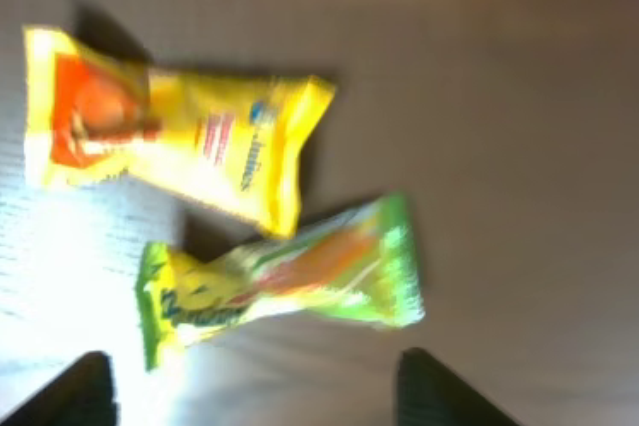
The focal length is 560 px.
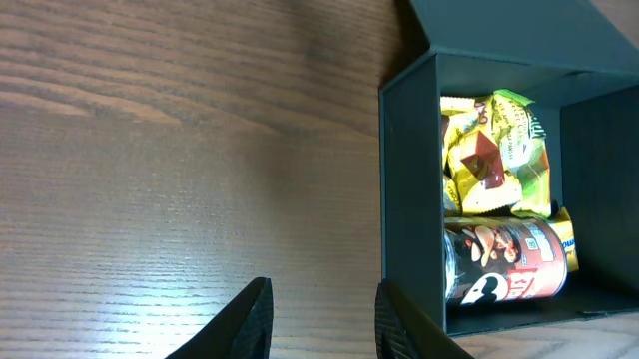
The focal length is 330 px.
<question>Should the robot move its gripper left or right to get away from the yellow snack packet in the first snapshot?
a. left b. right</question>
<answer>b</answer>
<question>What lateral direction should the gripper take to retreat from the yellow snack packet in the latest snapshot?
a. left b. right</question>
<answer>a</answer>
